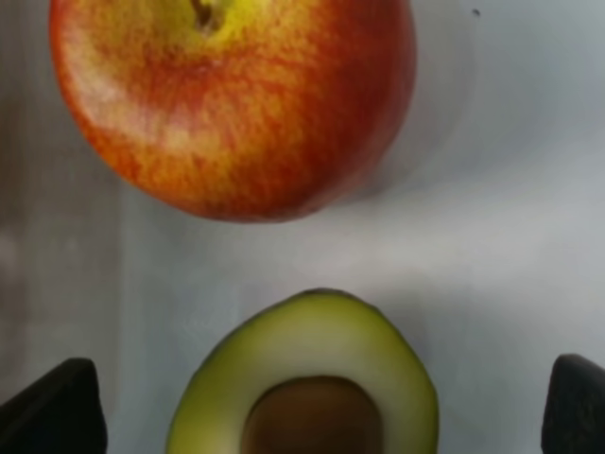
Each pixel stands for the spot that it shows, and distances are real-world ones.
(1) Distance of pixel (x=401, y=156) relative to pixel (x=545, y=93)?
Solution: 0.044 metres.
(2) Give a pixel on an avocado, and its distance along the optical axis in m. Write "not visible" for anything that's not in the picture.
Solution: (x=307, y=379), 0.129 metres
